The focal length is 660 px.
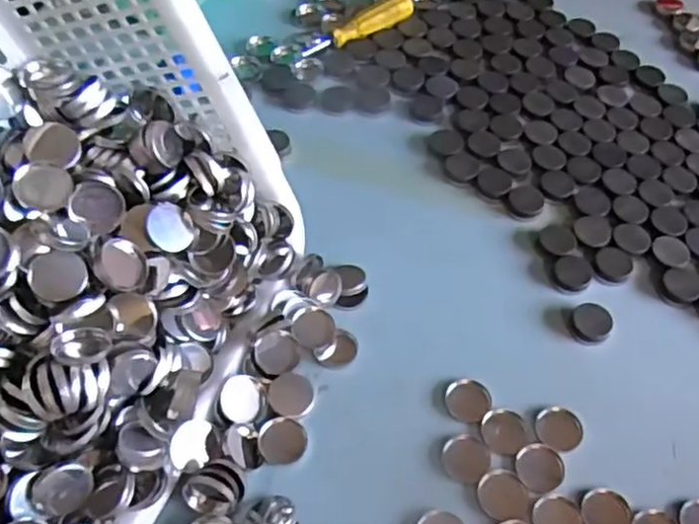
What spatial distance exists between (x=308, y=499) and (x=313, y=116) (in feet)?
1.256

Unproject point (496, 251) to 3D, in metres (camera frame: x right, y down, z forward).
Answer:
(0.131, -0.010, 0.584)

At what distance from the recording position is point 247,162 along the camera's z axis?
0.505 meters

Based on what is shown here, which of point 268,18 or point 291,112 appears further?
point 268,18

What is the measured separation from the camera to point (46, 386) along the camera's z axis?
407 mm

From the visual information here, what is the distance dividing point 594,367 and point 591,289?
0.241ft

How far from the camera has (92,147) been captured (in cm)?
48.0

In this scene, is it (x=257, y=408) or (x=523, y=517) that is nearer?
(x=523, y=517)

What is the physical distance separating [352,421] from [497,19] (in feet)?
1.692

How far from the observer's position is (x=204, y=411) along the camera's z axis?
0.468m

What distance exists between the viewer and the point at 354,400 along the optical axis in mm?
496

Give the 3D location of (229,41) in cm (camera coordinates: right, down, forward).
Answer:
(-13.2, -24.3, 74.8)

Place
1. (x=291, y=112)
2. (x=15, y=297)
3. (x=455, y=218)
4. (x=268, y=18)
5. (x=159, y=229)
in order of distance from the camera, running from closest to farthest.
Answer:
(x=15, y=297) → (x=159, y=229) → (x=455, y=218) → (x=291, y=112) → (x=268, y=18)

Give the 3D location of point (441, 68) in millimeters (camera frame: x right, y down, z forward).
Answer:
(99, -207, 708)

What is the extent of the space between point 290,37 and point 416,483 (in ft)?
1.641

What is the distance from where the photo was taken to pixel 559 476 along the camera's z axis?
0.455 metres

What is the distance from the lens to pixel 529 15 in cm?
76.8

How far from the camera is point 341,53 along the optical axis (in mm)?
728

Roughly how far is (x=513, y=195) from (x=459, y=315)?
0.442ft

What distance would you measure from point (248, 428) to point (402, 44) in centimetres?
46.1

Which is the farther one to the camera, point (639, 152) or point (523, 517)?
point (639, 152)

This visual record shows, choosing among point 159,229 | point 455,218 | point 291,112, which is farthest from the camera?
point 291,112

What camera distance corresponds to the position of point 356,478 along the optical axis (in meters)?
0.461
